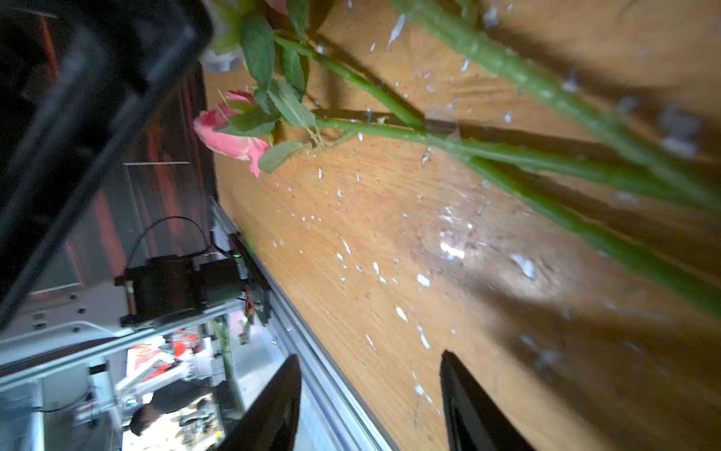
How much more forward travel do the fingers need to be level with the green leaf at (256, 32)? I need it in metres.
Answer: approx. 0.166 m
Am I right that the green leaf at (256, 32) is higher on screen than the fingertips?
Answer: yes
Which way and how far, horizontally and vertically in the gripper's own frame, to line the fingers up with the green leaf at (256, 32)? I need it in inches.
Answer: left 3.3 in and up 4.9 in
